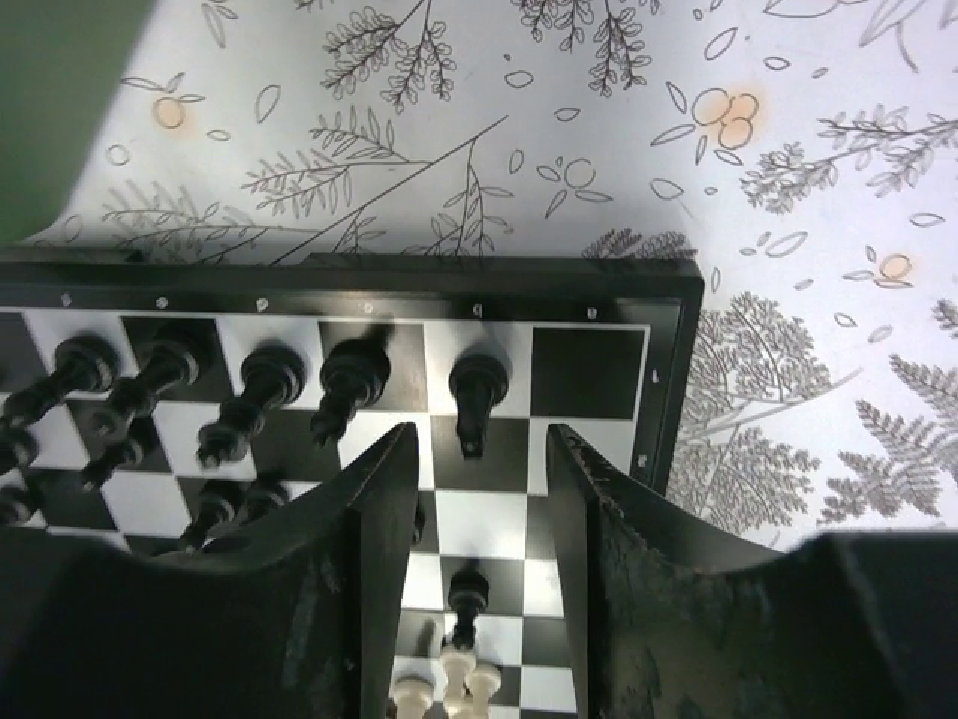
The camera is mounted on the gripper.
Sorting items by how far they are from the camera, closest first, does the cream-white pawn seen at (x=410, y=692) come after the small black pawn seen at (x=476, y=378)?
1. yes 2. no
1.

First claim: the cream-white pawn seen at (x=410, y=692) is not nearer the camera than the small black pawn seen at (x=476, y=378). Second claim: the small black pawn seen at (x=476, y=378) is not nearer the camera than the cream-white pawn seen at (x=410, y=692). Which is mistaken, the second claim or the first claim?
1. the first claim 2. the second claim
2.

